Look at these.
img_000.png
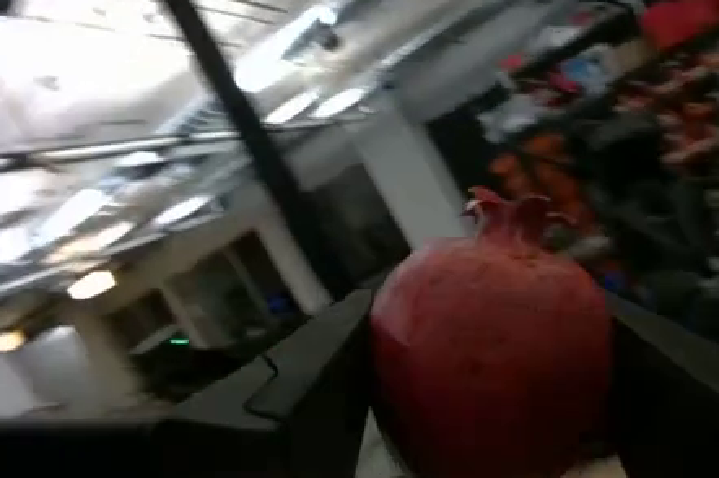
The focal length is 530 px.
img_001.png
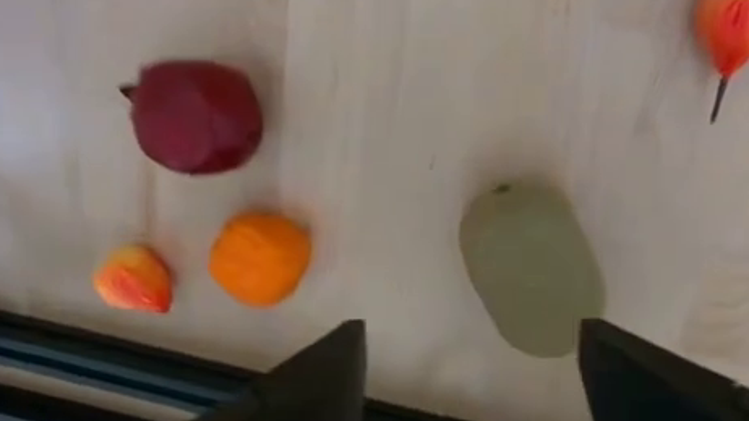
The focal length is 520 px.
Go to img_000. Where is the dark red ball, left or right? Right
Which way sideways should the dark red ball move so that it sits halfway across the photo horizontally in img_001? Right
